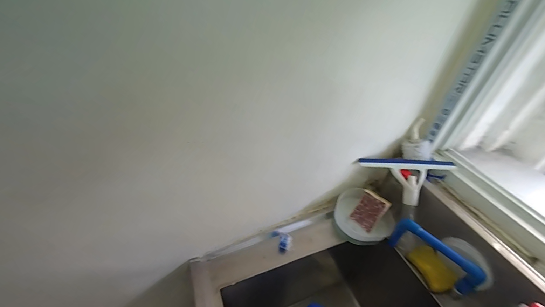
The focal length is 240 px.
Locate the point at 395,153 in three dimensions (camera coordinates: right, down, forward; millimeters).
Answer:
(362, 1, 698)

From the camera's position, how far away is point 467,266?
498 mm

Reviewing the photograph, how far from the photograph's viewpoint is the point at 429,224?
23.13 inches

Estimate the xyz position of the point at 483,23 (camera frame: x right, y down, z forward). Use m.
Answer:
(0.433, -0.267, 0.488)

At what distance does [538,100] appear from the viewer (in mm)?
639

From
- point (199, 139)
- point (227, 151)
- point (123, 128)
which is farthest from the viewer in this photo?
point (227, 151)

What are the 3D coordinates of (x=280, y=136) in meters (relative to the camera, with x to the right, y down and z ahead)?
(0.018, -0.037, 0.515)

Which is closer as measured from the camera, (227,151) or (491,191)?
(227,151)

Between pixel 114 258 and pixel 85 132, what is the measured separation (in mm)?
314

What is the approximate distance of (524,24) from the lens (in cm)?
45.6

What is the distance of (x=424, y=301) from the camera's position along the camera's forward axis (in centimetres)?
75.6

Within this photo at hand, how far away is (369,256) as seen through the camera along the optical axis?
855mm

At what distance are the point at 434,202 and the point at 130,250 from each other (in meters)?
0.673

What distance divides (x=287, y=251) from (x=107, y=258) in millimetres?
395

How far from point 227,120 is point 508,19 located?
1.854 ft

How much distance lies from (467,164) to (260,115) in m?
0.564

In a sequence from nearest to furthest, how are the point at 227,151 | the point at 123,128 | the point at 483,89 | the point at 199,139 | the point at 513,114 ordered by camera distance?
the point at 123,128 → the point at 199,139 → the point at 227,151 → the point at 483,89 → the point at 513,114

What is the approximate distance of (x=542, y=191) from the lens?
64.8cm

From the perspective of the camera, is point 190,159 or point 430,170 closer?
point 190,159

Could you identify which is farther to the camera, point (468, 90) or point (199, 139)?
point (468, 90)

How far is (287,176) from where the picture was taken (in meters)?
0.569

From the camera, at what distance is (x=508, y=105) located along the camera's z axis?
66.9cm

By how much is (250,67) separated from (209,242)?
0.397 metres
